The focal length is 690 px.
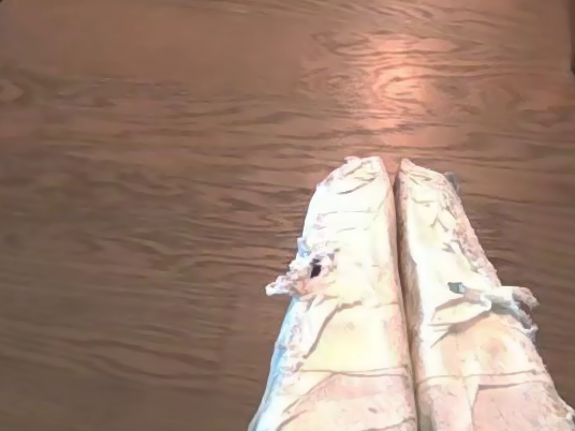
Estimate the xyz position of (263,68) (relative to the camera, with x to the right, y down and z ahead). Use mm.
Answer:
(-31, -194, 922)

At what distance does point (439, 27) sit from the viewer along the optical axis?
36.70 inches

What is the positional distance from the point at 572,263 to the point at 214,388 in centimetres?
41.6

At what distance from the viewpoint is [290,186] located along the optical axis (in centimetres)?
83.7

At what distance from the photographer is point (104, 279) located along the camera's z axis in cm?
79.9

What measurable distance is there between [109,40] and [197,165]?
0.792 feet

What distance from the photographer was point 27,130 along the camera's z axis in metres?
0.906

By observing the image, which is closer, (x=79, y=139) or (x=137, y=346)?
(x=137, y=346)

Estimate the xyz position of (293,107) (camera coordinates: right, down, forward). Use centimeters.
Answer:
(0.8, -13.7, 88.9)

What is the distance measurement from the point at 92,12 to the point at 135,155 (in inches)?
9.82

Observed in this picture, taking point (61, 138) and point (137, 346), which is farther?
point (61, 138)

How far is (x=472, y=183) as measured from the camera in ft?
2.665

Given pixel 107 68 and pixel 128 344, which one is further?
pixel 107 68

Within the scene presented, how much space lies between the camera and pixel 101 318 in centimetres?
77.8

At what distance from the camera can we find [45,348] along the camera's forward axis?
0.766 meters

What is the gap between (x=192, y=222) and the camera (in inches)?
32.45

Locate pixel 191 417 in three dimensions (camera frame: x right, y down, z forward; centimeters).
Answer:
(-9.8, 20.8, 71.8)

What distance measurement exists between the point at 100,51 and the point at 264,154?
0.924ft

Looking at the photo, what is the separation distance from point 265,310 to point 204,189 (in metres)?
0.175

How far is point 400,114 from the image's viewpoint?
0.870 m

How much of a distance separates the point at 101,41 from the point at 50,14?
9.2 cm
